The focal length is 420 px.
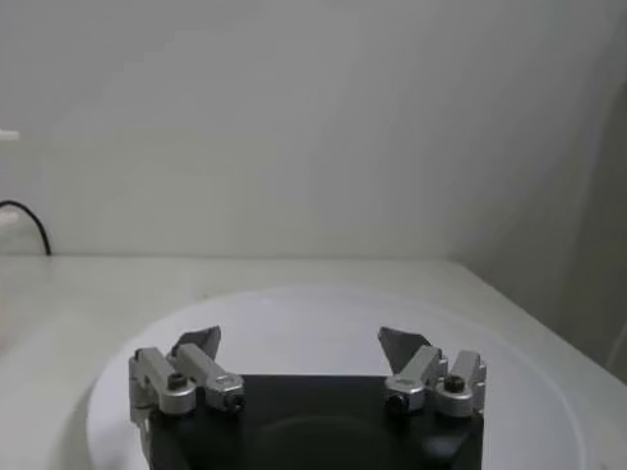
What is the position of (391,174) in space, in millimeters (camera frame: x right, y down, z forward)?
(114, -90, 632)

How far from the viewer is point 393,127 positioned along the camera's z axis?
615 millimetres

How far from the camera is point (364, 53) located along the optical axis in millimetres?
585

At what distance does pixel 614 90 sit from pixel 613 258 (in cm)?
25.9

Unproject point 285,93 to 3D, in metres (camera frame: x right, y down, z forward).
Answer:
(-0.041, -0.199, 0.589)

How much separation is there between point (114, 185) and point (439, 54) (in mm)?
503

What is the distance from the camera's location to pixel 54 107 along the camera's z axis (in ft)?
1.852

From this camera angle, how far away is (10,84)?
552 mm

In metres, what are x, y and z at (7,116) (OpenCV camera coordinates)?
(-0.438, -0.169, 0.561)

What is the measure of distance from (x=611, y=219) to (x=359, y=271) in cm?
41.3

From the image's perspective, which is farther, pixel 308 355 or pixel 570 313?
pixel 570 313

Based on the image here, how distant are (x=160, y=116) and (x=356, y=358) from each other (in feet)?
1.411

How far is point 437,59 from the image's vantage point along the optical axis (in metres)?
0.597

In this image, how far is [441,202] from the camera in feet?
2.133

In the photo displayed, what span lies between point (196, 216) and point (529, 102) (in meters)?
0.514

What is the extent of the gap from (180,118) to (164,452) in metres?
0.536

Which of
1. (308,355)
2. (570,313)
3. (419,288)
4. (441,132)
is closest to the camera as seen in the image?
(308,355)

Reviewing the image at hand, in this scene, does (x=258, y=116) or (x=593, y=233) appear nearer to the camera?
(x=258, y=116)

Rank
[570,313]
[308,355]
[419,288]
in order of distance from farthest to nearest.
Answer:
[570,313], [419,288], [308,355]

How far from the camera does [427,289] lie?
54.7cm

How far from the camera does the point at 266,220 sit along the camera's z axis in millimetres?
631

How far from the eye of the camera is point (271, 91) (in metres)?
0.586

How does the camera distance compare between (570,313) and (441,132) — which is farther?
(570,313)
